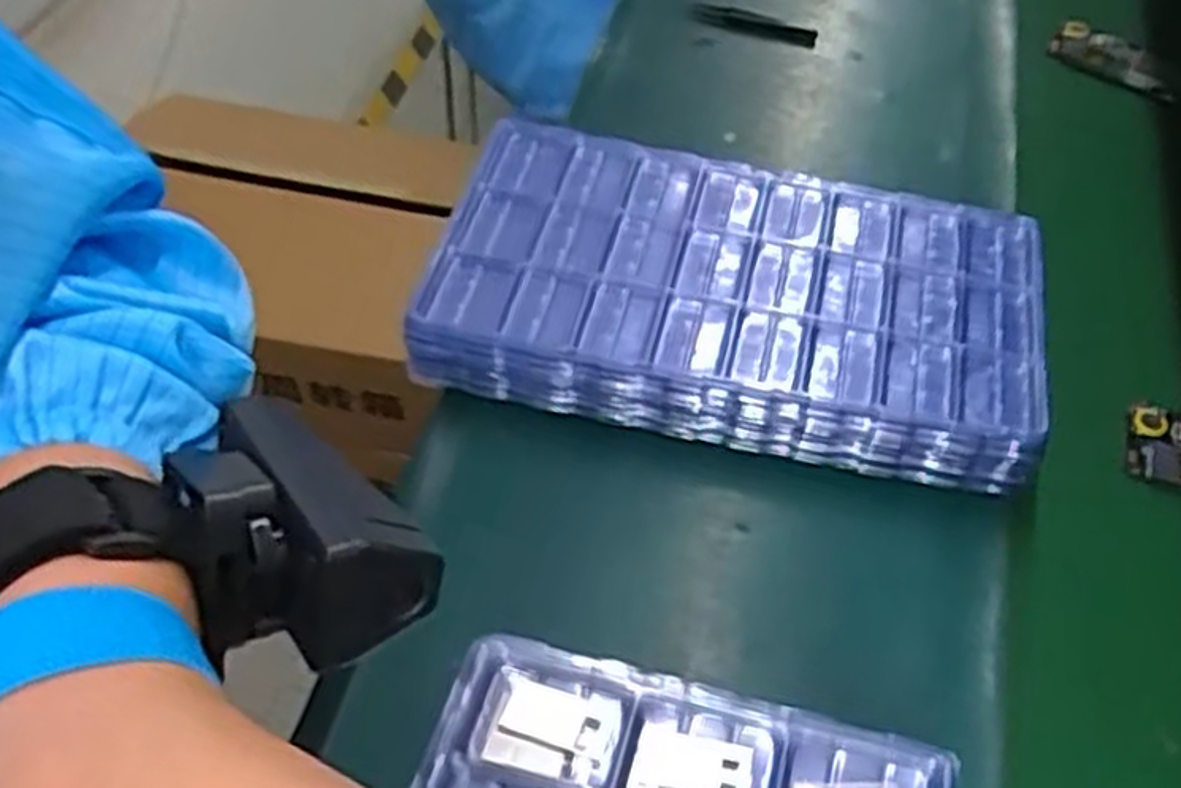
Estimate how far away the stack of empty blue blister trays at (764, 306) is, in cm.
71.6
